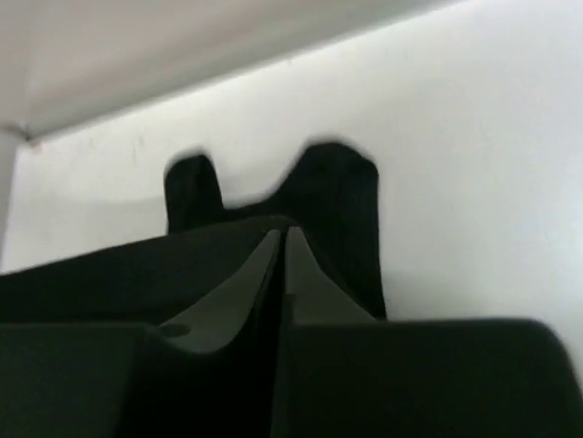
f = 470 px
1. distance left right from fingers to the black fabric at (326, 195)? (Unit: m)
Roughly 0.028 m right for the black fabric at (326, 195).
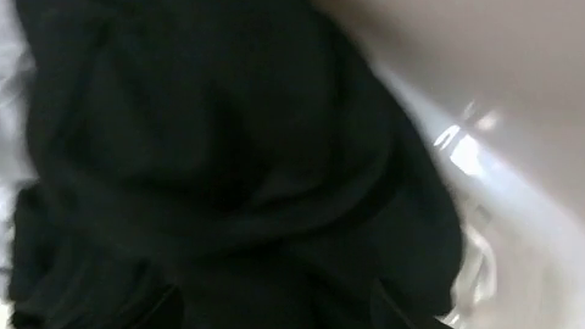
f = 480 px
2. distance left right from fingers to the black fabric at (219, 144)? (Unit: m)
Roughly 0.016 m left for the black fabric at (219, 144).
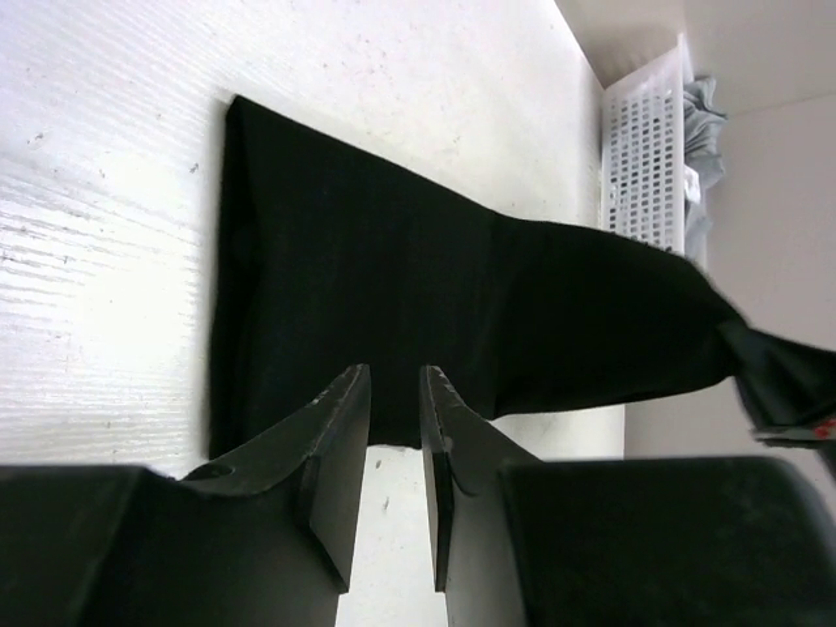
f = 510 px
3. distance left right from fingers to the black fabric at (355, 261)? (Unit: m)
Roughly 0.024 m left for the black fabric at (355, 261).
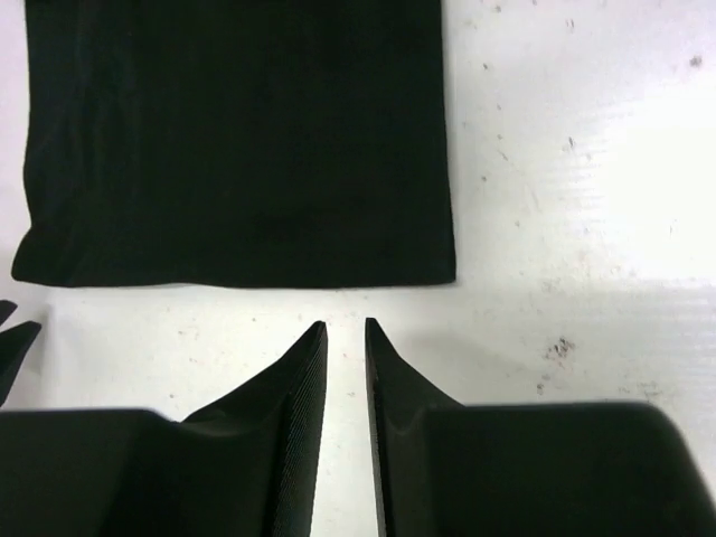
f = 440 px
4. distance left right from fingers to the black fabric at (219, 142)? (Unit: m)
Roughly 0.081 m left for the black fabric at (219, 142).
